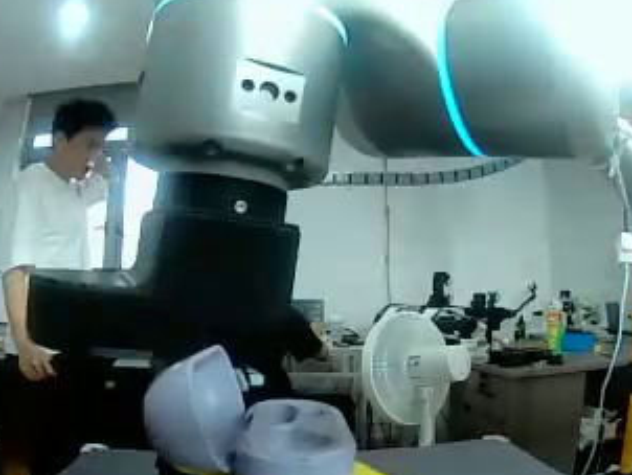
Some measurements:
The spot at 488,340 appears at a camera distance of 1.80m.
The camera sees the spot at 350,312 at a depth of 2.78m.
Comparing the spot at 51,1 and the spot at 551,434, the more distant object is the spot at 51,1.
